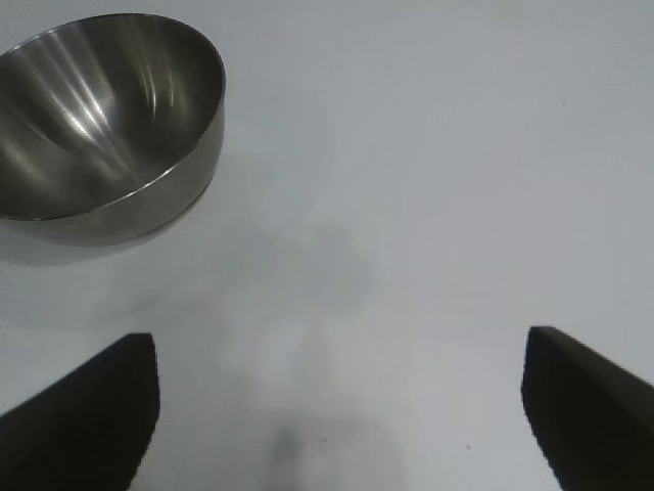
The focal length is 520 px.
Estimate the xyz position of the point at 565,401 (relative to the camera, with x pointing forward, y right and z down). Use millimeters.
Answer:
(103, 46, 33)

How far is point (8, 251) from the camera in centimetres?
40.8

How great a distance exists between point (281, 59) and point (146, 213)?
10.44 inches

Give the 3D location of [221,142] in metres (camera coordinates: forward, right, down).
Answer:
(0.400, -0.083, -0.070)

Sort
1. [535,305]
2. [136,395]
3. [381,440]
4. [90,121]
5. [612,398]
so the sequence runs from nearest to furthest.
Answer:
[612,398] < [136,395] < [381,440] < [535,305] < [90,121]

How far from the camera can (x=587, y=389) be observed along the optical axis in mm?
96

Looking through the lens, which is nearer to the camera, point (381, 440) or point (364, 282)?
point (381, 440)

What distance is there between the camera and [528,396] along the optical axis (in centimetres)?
12.0

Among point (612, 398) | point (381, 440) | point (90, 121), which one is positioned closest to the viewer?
point (612, 398)

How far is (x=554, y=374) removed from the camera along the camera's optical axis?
107 millimetres

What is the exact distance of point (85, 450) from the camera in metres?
0.090

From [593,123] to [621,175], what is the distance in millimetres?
65

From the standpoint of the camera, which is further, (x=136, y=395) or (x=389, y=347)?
(x=389, y=347)

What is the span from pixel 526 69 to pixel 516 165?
0.452 feet

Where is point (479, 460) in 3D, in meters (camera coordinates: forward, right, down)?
(0.311, 0.088, 0.133)

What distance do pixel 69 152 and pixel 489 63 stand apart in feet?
1.337

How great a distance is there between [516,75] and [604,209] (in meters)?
0.176

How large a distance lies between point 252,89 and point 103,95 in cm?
13.6

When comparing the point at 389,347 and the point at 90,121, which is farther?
the point at 90,121

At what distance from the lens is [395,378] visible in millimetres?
341

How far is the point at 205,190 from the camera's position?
1.448 ft

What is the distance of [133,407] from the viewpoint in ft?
0.355

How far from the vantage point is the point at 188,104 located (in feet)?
1.519
